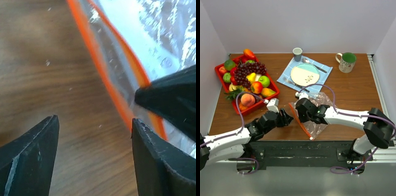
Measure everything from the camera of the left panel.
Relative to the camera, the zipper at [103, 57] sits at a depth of 191 mm.
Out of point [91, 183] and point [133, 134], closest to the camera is point [133, 134].
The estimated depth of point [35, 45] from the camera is 201 mm.
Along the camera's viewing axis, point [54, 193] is 211 mm out.
